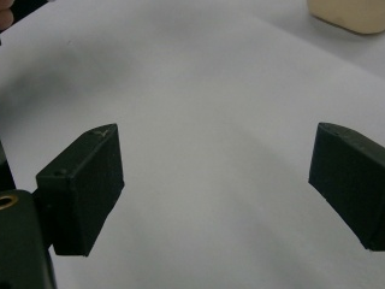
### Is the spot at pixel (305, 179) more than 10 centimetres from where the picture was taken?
yep

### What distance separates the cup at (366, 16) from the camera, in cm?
20.6 centimetres or so.

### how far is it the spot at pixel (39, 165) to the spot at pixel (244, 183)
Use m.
The distance is about 0.198 metres.

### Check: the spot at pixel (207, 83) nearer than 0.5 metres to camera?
yep

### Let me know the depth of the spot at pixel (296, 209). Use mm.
168 millimetres or so.

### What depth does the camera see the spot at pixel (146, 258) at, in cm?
17.9 centimetres, roughly.

